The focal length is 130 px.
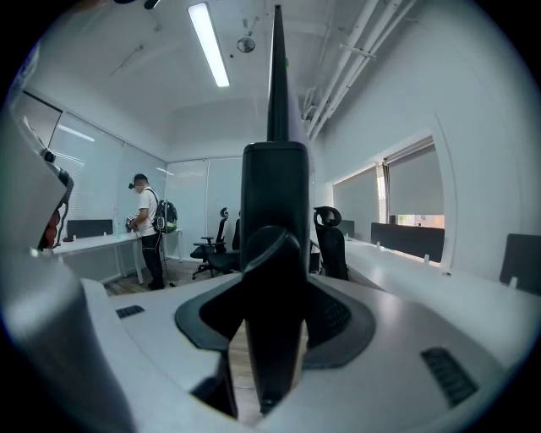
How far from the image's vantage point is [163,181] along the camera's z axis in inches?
93.07

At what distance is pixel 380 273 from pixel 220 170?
2848 mm

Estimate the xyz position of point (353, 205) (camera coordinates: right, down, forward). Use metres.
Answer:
(1.269, -0.137, 1.795)

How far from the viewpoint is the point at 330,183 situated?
243.3 cm

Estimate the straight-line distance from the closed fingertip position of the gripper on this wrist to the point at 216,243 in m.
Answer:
1.991

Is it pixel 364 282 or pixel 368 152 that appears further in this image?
pixel 368 152

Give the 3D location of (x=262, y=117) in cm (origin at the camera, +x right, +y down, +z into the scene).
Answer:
(-21.9, -209.6, 239.9)

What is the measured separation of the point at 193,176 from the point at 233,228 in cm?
144.2

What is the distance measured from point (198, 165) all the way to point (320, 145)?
2692 millimetres

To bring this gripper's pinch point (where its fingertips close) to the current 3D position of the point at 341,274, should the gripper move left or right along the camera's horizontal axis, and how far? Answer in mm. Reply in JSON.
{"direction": "right", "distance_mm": 480}

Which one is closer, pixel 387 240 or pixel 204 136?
pixel 387 240

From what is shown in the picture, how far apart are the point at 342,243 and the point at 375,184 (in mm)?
1179

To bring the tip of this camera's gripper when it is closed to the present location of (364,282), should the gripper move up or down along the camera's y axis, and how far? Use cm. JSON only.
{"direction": "down", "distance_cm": 33.3}

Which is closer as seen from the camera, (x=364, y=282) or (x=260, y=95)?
(x=364, y=282)

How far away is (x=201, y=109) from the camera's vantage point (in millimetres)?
2293

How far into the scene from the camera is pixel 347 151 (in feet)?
5.570

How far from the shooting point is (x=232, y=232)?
8.184 ft

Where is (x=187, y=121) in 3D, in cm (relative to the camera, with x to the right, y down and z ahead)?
(-205.0, -222.7, 232.5)

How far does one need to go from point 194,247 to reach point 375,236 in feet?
10.249

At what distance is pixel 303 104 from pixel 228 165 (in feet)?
6.764

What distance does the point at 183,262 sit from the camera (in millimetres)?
2384

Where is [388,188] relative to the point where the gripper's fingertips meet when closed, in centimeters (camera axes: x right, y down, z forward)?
(131.6, -34.3, 102.6)

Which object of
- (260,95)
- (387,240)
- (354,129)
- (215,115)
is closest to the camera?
(387,240)

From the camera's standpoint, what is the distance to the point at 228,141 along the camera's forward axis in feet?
7.954

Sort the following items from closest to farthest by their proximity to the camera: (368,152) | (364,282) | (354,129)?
(364,282), (368,152), (354,129)

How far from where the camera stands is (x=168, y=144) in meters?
2.309

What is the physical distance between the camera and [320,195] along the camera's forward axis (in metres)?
2.518
